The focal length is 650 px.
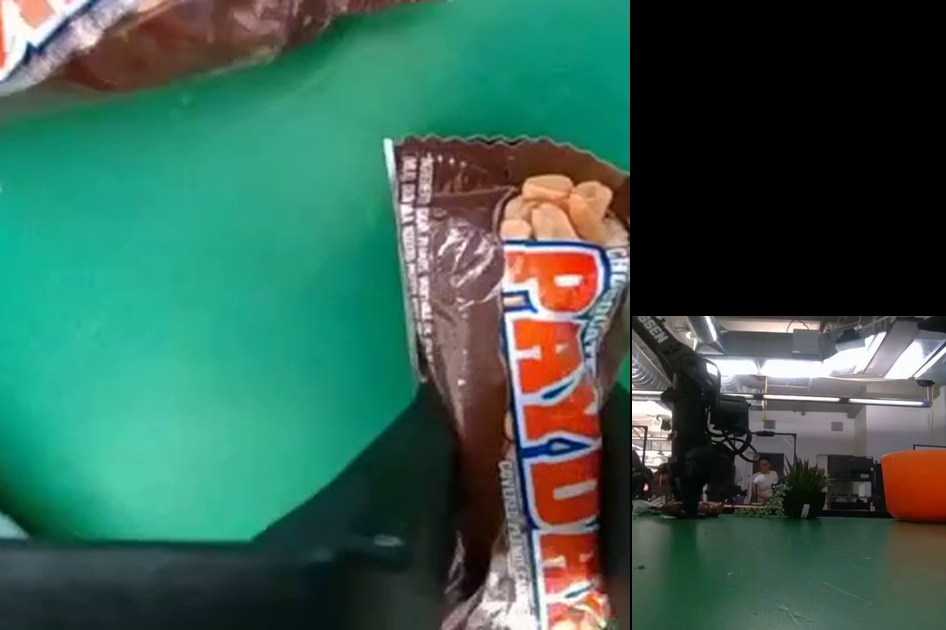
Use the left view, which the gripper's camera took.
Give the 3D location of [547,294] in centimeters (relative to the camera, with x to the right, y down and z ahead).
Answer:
(2.8, -0.2, 7.5)

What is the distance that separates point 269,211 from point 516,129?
1.53 inches

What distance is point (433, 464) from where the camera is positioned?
7.7cm

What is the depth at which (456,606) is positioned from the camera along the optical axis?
0.281ft

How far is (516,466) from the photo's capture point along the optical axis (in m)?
0.080

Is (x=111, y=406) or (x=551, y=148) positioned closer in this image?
(x=551, y=148)

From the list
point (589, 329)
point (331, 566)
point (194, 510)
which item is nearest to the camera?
point (331, 566)

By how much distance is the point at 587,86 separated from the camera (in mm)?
84

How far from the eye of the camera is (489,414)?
81 millimetres

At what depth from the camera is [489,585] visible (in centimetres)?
8.4

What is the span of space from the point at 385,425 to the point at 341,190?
39 millimetres

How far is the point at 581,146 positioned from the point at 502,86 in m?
0.014

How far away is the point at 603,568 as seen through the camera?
0.079 metres

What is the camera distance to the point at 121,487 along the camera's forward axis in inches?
4.90

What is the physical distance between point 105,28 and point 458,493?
0.225ft

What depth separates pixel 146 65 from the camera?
0.256ft

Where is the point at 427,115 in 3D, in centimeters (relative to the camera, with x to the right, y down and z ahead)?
(1.6, -2.8, 9.0)

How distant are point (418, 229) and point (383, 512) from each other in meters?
0.036

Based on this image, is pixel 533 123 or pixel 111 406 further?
pixel 111 406

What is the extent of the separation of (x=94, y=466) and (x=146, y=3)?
8.3 centimetres

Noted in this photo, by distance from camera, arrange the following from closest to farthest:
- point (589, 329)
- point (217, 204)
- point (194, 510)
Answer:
point (589, 329) < point (217, 204) < point (194, 510)

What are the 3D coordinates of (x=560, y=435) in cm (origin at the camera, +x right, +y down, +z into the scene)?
(3.1, 1.5, 7.7)
